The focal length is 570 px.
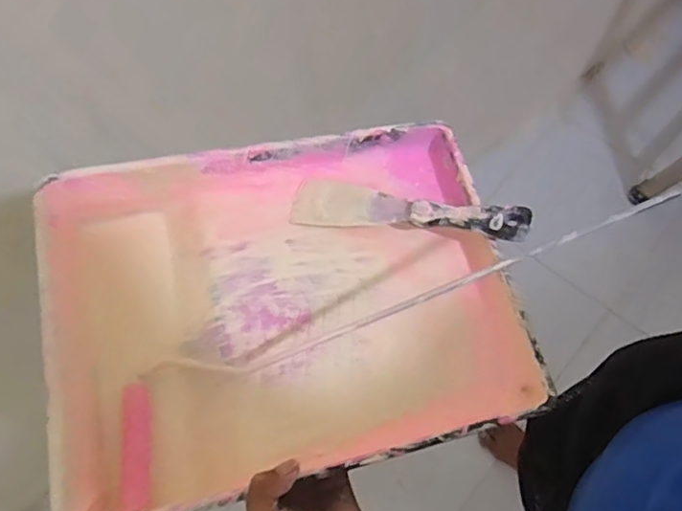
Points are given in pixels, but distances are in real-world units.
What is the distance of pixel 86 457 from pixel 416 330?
0.875 feet

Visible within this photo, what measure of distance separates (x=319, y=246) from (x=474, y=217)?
137 mm

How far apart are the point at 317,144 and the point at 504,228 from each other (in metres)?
0.181

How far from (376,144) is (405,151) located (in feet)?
0.095

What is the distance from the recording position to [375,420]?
17.63 inches

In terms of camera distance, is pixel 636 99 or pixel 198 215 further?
pixel 636 99

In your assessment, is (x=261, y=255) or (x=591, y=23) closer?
(x=261, y=255)

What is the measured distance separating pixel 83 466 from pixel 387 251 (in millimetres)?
289

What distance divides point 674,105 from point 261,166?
160.3 cm

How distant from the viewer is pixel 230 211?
0.523 metres

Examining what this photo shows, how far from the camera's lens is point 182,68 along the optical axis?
678mm

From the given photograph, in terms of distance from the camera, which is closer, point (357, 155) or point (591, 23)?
point (357, 155)

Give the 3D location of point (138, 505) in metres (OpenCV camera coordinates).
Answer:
(-0.151, 0.187, 0.425)

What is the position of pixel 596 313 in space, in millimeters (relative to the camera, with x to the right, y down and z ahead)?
(629, 143, 1365)

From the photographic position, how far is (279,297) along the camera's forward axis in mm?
490

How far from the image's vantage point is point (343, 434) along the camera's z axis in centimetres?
44.1

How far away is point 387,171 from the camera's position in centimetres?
53.8

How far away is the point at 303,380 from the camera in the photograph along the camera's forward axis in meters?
0.456

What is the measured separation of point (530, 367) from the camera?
1.449 feet

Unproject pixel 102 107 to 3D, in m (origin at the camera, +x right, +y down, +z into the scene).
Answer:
(-0.263, -0.163, 0.662)

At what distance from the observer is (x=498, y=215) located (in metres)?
0.457

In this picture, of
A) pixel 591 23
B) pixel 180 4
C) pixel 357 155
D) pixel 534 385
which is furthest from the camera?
pixel 591 23

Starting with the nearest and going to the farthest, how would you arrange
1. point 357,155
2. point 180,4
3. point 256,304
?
point 256,304 → point 357,155 → point 180,4
